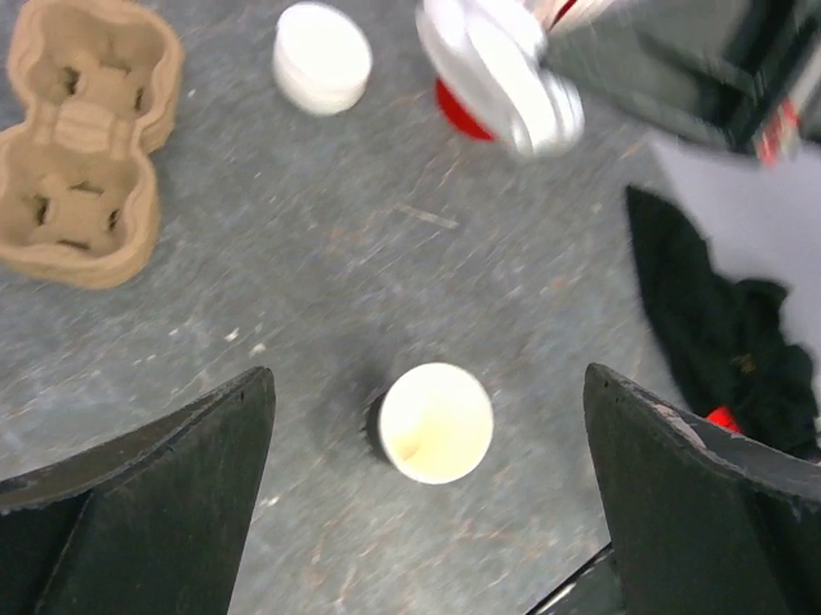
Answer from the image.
Would you say the cup @ x=434, y=422 is wider than 13 cm?
A: No
B: Yes
-> A
Camera distance of the top white lid @ x=323, y=50?
A: 51 cm
B: 17 cm
C: 30 cm
-> A
Tell me how far it is between the cup @ x=434, y=422 and the top white lid @ x=323, y=50.
A: 19 cm
B: 36 cm
-> B
